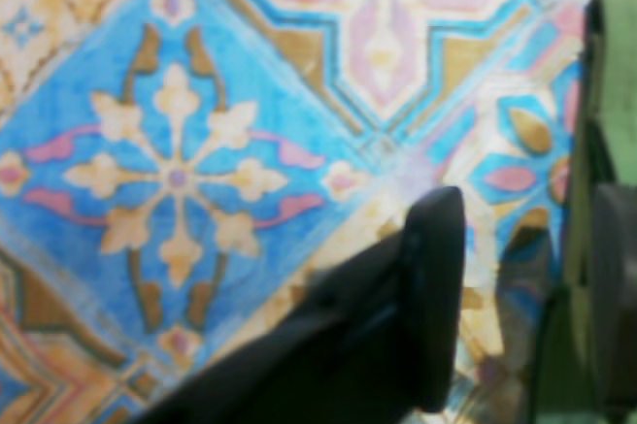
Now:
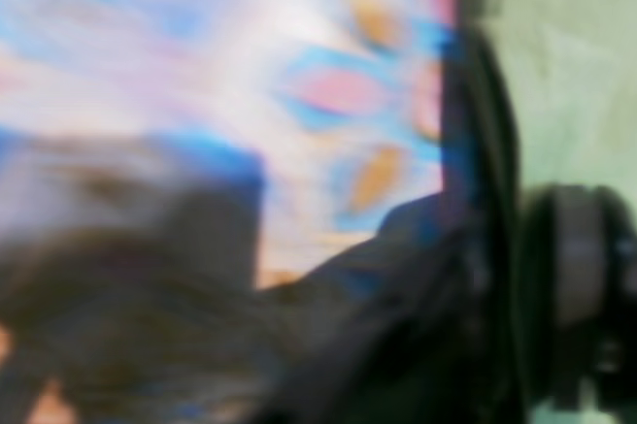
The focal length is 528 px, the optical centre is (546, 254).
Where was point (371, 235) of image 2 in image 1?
[520, 263]
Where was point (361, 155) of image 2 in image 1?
[521, 217]
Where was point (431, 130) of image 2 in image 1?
[560, 198]
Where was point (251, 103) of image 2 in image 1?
[463, 188]
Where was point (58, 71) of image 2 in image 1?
[375, 175]
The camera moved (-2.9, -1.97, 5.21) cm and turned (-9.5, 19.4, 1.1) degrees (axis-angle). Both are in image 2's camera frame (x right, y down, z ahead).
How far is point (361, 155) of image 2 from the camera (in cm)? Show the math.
Same point in image 1: (521, 217)
Lens distortion: small
Without the rotation = (521, 217) rotated by (9.5, -19.4, -1.1) degrees = (326, 122)
Parallax in x = 326 - 361 = -35 px
Pixels from centre = 326 - 546 = -220 px
Depth = (focal length · move right - pixels from centre · move ahead) / parallax = (528 · (-2.9) - (-220) · 5.21) / (-35) = (-1531.2 - (-1146.2)) / (-35) = -385 / (-35) = 11.0 cm
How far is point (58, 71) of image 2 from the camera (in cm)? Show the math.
Same point in image 1: (375, 175)
Lens distortion: too large to triangulate
Depth by eye ≈ 8.7 cm
